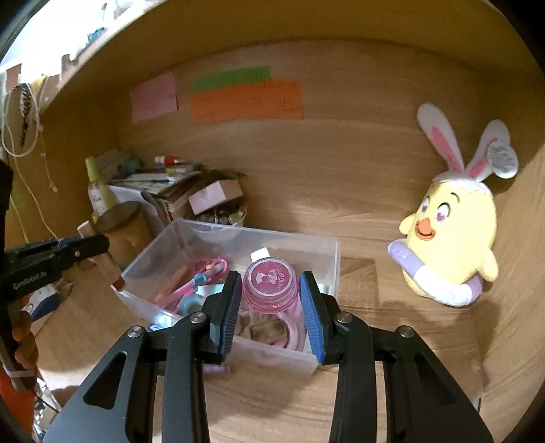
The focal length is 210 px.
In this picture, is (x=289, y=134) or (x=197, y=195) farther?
(x=197, y=195)

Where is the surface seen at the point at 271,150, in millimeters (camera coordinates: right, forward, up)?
(5, 336, 127)

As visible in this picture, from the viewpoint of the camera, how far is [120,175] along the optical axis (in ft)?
1.252

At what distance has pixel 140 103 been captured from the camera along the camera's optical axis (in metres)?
0.344

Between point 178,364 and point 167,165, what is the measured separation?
41.5 cm

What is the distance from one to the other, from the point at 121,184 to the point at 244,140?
241 mm

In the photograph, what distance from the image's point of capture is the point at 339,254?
239 mm

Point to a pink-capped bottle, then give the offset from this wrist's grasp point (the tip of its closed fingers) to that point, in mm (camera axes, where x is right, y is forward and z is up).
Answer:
(270,285), offset (0, -10, 2)

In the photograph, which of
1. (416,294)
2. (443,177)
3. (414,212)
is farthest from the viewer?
(414,212)

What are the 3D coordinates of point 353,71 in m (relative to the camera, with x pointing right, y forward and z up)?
(0.122, 0.224, 0.225)

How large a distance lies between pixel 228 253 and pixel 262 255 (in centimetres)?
8.4

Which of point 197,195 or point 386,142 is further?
point 197,195

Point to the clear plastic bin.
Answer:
[317, 245]

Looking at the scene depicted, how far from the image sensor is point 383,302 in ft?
0.824

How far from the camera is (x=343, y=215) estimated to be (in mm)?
359

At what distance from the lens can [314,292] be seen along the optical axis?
96 millimetres

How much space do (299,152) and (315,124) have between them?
0.053 metres

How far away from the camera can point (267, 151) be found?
339 mm

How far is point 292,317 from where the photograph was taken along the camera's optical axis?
0.223 metres
